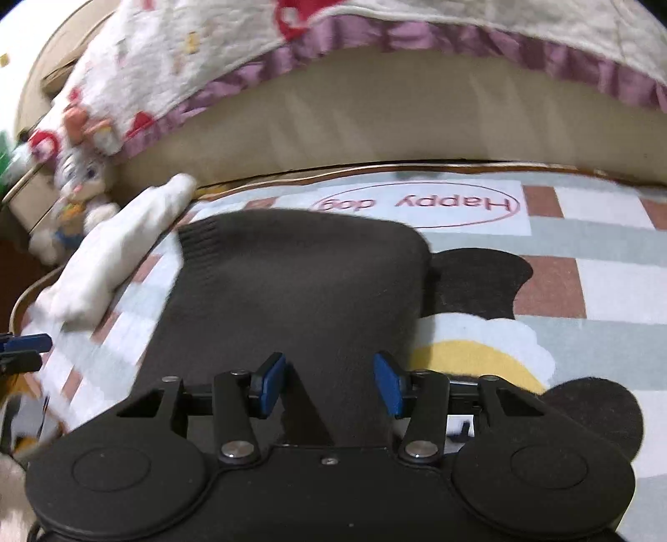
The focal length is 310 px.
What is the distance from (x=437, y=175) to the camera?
391 millimetres

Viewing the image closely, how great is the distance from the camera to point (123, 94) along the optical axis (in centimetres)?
51.0

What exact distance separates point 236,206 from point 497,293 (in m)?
0.46

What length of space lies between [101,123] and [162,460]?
88.6 cm

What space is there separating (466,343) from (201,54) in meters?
0.56

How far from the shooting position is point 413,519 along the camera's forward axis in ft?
0.13

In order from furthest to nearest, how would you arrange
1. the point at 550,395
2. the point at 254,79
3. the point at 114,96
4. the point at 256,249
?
the point at 114,96 > the point at 254,79 > the point at 256,249 > the point at 550,395

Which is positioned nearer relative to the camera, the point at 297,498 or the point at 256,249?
the point at 297,498

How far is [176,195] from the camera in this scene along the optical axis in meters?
0.59

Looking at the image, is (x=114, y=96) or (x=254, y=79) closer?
(x=254, y=79)

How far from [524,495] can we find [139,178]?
0.98m

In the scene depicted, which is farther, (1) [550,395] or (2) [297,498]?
(1) [550,395]

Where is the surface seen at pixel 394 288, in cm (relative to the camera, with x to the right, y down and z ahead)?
(4.4, 0.3, 19.9)

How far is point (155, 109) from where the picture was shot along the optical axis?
0.52 m

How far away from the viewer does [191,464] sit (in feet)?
0.17

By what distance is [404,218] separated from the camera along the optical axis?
354 mm

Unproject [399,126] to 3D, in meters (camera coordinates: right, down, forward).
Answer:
(0.105, -0.227, 0.394)

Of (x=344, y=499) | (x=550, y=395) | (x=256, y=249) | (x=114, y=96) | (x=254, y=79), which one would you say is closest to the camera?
(x=344, y=499)

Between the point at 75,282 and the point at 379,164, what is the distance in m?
0.60

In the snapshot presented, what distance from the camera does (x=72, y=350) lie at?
0.44 metres

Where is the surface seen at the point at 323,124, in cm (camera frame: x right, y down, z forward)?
(-0.5, -25.2, 44.1)

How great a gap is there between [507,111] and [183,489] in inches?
17.79

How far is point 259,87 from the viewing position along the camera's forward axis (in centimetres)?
42.1
